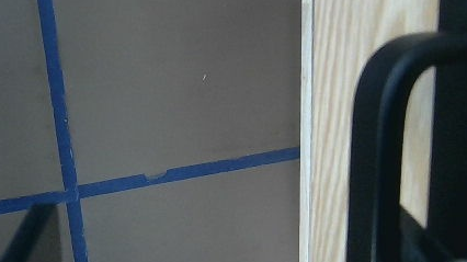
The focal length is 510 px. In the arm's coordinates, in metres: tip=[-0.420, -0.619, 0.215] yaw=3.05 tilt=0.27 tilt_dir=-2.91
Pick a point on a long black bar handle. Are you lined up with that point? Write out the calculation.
Long black bar handle: at (397, 66)
Going straight down, the gripper lands at: (123, 112)
Gap right in the picture ≈ 0.035 m
Gap up in the picture ≈ 0.048 m
Picture right, in the arm's axes = (cos(yaw), sin(yaw)) = (cos(3.05), sin(3.05)) = (-0.996, 0.091)
Picture up, in the arm's axes = (-sin(yaw), cos(yaw)) = (-0.091, -0.996)
Move = gap right × picture right + gap up × picture up = 0.035 × (-0.996, 0.091) + 0.048 × (-0.091, -0.996) = (-0.039, -0.045) m
New position = tip + move = (-0.420, -0.619) + (-0.039, -0.045) = (-0.459, -0.664) m
Distance to move = √((-0.039)² + (-0.045)²) = 0.060 m
Lined up (within 0.02 m)? 0.060 ≥ 0.02, so no
